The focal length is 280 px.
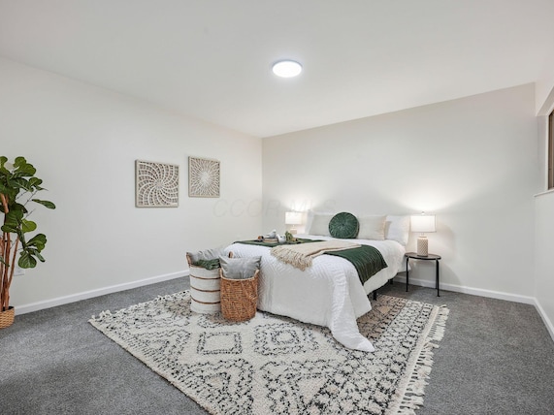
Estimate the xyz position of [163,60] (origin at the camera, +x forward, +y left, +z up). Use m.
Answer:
(2.71, 1.10, 1.42)

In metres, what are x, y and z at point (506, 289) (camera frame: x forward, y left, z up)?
(3.30, -2.66, -0.95)

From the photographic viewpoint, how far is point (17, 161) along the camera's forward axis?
2.52 m

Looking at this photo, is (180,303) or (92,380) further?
(180,303)

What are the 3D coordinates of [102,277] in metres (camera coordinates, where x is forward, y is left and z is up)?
(3.40, 2.12, -0.85)

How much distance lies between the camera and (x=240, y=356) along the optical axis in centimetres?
198

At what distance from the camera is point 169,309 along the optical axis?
2861 mm

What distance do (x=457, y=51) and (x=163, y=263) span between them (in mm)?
4204

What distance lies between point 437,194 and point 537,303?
1.54 meters

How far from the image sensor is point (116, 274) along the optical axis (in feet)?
11.6

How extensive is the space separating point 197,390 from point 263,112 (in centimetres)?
359

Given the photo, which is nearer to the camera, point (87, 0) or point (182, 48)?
point (87, 0)

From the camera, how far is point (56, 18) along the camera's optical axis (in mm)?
2116

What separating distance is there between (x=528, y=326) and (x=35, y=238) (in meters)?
4.55

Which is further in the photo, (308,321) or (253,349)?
(308,321)

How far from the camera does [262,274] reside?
2797mm

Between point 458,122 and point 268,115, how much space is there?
2.57m

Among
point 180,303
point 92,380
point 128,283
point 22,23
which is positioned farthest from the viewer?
point 128,283

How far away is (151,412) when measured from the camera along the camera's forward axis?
4.83 feet

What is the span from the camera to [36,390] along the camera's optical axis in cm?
165

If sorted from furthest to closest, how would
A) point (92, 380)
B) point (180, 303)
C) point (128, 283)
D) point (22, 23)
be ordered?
point (128, 283), point (180, 303), point (22, 23), point (92, 380)

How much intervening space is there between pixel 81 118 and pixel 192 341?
279 cm

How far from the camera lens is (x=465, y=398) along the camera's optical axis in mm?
1602
